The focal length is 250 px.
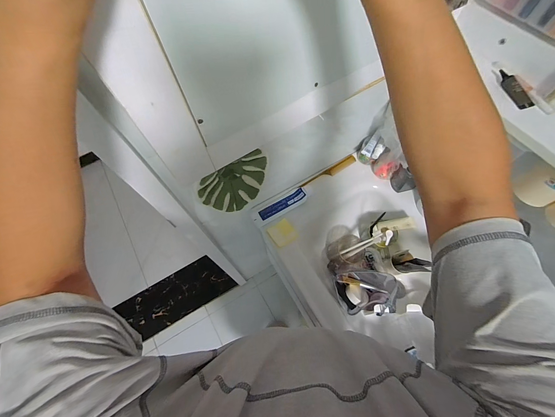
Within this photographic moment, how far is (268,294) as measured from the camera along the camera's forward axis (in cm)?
144.1

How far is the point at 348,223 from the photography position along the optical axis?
0.828 metres

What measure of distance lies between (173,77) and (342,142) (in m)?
0.596

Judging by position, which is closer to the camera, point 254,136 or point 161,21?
point 161,21

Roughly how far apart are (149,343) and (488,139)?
166.9cm

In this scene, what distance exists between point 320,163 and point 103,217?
1403 mm

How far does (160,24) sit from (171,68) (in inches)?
1.51

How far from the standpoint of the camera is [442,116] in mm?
196

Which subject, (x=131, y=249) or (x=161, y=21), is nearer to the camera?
(x=161, y=21)

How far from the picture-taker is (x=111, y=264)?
57.12 inches

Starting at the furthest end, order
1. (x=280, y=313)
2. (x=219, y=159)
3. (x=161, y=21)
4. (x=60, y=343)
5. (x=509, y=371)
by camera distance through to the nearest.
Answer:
(x=280, y=313), (x=219, y=159), (x=161, y=21), (x=60, y=343), (x=509, y=371)

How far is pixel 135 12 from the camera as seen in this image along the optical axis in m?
0.199

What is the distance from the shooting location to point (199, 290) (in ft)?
4.850

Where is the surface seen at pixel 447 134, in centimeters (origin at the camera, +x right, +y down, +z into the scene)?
(13.5, -5.9, 20.2)

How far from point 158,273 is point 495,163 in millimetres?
1670

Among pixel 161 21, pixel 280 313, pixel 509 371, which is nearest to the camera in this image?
pixel 509 371

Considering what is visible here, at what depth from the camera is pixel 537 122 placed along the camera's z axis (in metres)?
0.401

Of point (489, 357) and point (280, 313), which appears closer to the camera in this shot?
point (489, 357)

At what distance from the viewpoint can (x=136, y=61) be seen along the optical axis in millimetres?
226

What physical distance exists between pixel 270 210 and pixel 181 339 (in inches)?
43.20

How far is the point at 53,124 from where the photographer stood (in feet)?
0.559

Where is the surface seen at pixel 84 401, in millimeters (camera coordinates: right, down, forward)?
(-137, 136, 179)

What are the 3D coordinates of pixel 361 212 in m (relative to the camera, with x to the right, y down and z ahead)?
(0.274, 0.013, 0.823)
